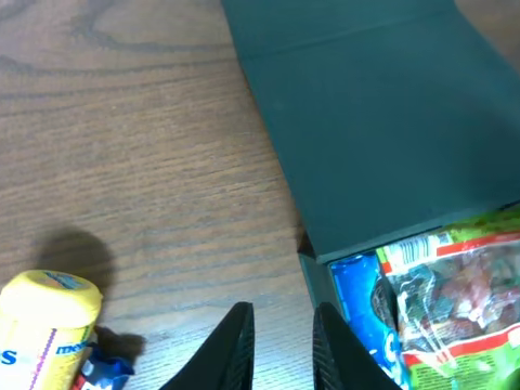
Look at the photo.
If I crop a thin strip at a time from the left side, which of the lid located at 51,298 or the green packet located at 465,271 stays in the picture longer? the green packet
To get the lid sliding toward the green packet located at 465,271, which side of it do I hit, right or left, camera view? left
